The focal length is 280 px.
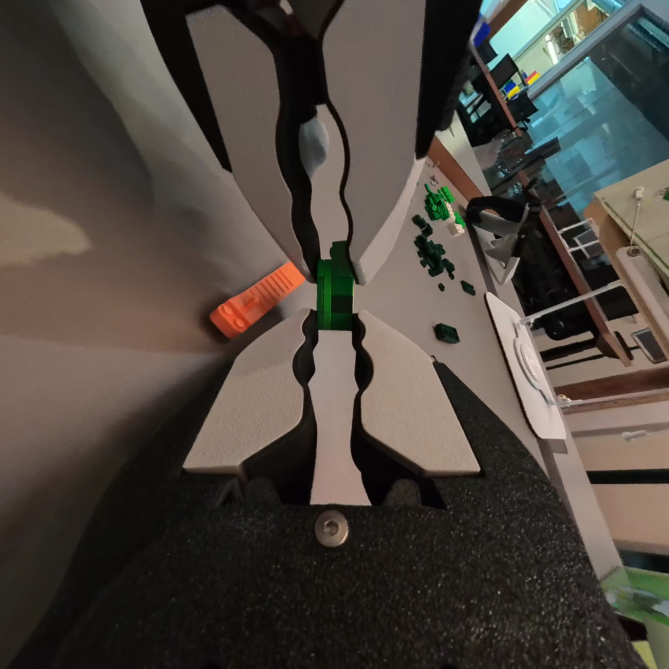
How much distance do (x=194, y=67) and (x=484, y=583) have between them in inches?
5.70

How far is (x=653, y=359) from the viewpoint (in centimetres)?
205.1

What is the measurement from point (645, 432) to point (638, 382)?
1.420 metres

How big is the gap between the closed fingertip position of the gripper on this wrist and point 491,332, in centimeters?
34.5

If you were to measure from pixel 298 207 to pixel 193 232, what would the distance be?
68 mm

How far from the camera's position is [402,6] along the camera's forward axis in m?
0.066

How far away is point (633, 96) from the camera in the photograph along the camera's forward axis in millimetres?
3485

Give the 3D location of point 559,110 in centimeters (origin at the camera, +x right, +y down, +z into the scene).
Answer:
(331.0, -330.0, 413.1)

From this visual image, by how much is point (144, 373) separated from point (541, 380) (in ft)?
1.760

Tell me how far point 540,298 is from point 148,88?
1.872 metres

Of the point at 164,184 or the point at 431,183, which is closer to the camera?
the point at 164,184

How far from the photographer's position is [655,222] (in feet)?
1.119

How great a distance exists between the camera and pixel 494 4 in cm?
267.9

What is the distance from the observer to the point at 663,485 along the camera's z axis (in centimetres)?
244.6

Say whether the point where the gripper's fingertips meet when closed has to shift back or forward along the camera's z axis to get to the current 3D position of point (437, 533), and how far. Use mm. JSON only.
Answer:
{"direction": "back", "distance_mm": 94}

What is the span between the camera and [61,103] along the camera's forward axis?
0.124m

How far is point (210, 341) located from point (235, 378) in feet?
0.169

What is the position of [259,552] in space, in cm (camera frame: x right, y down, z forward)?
(-1.2, 3.6, 4.6)

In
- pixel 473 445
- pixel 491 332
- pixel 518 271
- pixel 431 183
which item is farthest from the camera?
pixel 518 271

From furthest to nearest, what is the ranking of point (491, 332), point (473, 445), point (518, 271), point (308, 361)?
point (518, 271)
point (491, 332)
point (308, 361)
point (473, 445)

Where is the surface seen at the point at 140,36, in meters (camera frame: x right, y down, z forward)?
(-0.117, -0.179, 0.169)

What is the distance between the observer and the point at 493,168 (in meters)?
4.461

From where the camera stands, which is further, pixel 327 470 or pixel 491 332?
pixel 491 332

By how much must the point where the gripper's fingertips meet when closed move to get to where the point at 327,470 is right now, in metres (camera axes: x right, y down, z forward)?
(-0.004, 0.080, 0.002)

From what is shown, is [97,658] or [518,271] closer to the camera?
[97,658]

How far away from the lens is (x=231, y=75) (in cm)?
8.5

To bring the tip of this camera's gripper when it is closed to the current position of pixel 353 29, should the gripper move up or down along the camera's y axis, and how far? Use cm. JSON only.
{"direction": "up", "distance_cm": 6.7}
